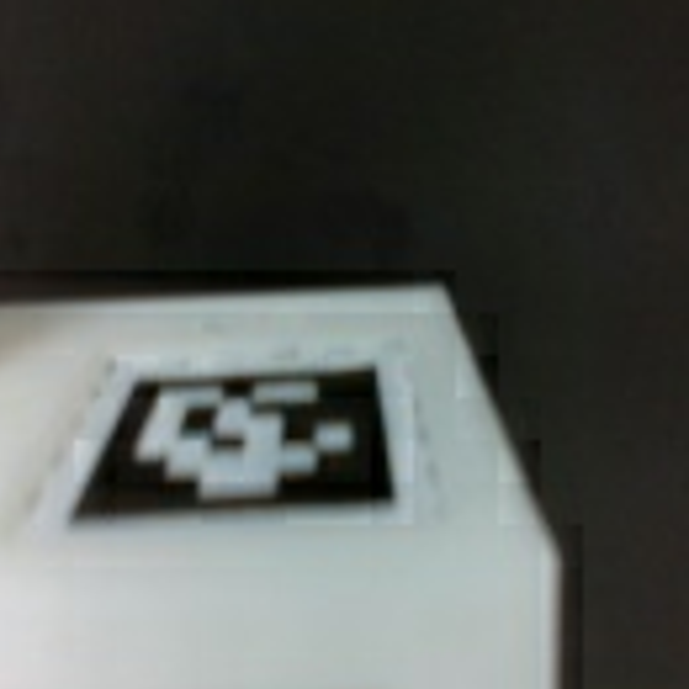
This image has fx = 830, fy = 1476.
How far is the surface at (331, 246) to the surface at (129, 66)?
35 mm

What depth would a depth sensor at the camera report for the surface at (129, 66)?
129 mm

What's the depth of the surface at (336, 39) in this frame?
128 mm

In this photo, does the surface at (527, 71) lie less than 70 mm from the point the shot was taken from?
no

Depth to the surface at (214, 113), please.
130 mm

